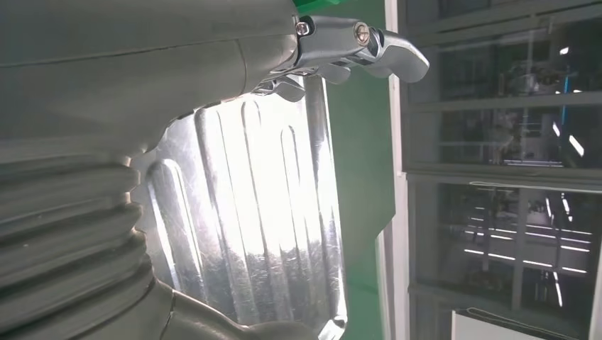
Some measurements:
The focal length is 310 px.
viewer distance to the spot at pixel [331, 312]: 38.1 cm
